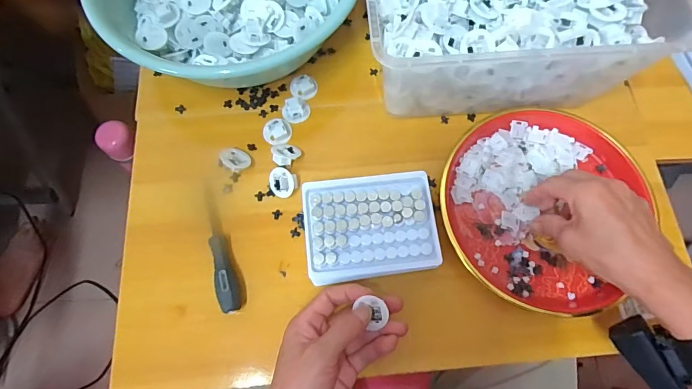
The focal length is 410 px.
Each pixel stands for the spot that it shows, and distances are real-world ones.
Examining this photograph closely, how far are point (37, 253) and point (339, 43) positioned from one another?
74.8 centimetres

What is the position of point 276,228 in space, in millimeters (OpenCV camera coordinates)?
(-74, 35, 434)

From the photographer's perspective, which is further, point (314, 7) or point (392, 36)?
point (314, 7)

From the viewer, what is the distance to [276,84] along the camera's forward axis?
484 millimetres

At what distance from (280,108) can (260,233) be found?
0.15 meters

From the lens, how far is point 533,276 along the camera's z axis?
0.42 metres

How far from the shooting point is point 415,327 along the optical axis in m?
0.41

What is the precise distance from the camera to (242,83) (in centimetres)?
46.9

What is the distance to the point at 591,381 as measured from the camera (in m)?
0.83

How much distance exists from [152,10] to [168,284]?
297mm

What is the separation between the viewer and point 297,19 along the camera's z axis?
440 mm

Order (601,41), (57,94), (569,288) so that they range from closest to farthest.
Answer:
1. (601,41)
2. (569,288)
3. (57,94)

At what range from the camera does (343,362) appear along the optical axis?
37.4 centimetres

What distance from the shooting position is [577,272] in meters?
0.42

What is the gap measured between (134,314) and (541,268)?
407mm

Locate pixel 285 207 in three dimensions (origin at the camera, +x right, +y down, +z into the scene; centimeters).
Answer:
(-6.5, 1.4, 44.5)

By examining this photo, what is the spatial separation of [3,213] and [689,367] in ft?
3.35

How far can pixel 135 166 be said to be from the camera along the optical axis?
444mm

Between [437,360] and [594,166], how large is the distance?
0.28m

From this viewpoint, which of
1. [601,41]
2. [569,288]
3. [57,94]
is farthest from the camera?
[57,94]

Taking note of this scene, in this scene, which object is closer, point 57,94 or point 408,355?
point 408,355

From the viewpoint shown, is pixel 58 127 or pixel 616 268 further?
pixel 58 127

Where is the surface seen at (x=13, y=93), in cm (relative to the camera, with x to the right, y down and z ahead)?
(-59.0, -18.0, 72.3)
